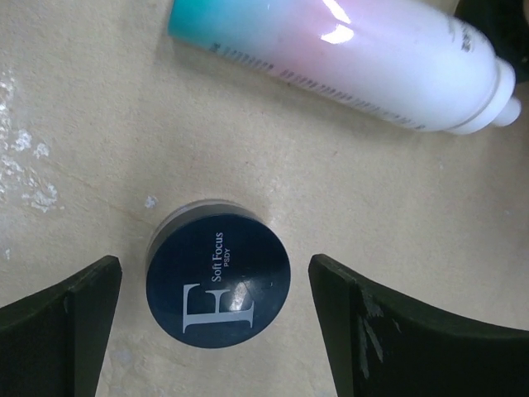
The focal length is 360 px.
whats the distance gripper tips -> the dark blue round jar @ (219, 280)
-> 0.9 centimetres
